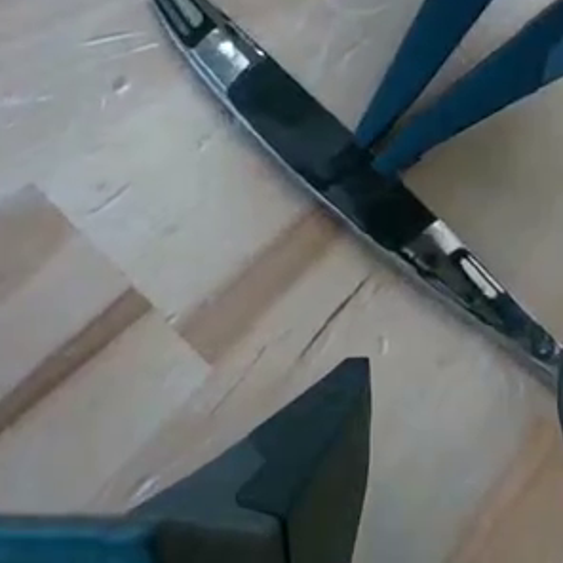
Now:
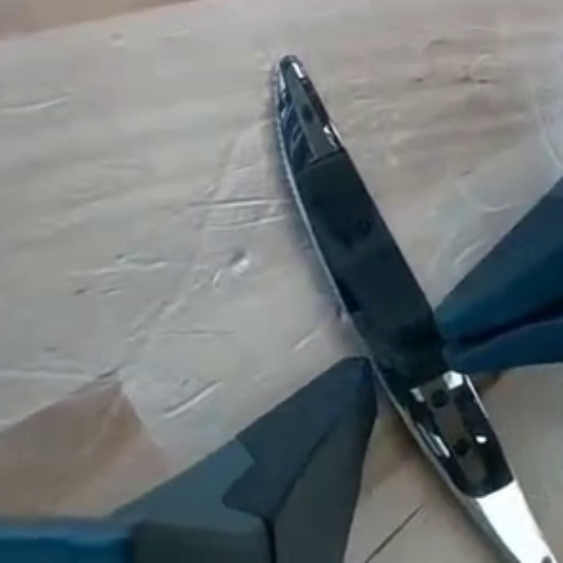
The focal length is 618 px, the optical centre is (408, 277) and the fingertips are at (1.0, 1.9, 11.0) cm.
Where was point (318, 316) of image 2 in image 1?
[211, 122]
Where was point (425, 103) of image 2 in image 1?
out of view
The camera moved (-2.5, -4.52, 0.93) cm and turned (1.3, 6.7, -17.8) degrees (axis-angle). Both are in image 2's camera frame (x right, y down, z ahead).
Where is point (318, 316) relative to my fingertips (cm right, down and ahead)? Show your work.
Same point in image 1: (211, 122)
Lens distortion: small
Corrected for the turn = (211, 122) rotated by (-1.3, -6.7, 17.8) degrees = (189, 65)
Disparity in y = 65 - 316 = -251 px
Pixels from centre = 65 - 277 = -212 px
Depth = (focal length × move down - pixels from centre × move ahead) / disparity = (618 × (-4.52) - (-212) × 0.93) / (-251) = (-2793.36 - (-197.16)) / (-251) = -2596.2 / (-251) = 10.3 cm
Right of the camera = (x - centre x) × depth / focal length = (318 - 408) × 10.3 / 618 = -1.5 cm
Down from the camera = (y - centre y) × depth / focal length = (316 - 277) × 10.3 / 618 = 0.7 cm
Offset = (right, down, depth) - fingertips = (-1.5, 0.7, 10.3) - (1.0, 1.9, 11.0) = (-2.5, -1.2, -0.7) cm
Between the fingers? maybe
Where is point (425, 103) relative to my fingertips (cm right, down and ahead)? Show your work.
Same point in image 1: out of view, so can't triangulate
Depth ≈ 11.9 cm
Right of the camera = (x - centre x) × depth / focal length = (425 - 408) × 11.9 / 618 = 0.3 cm
Down from the camera = (y - centre y) × depth / focal length = (103 - 277) × 11.9 / 618 = -3.4 cm
Offset = (right, down, depth) - fingertips = (0.3, -3.4, 11.9) - (1.0, 1.9, 11.0) = (-0.7, -5.3, 0.9) cm
Between the fingers? no
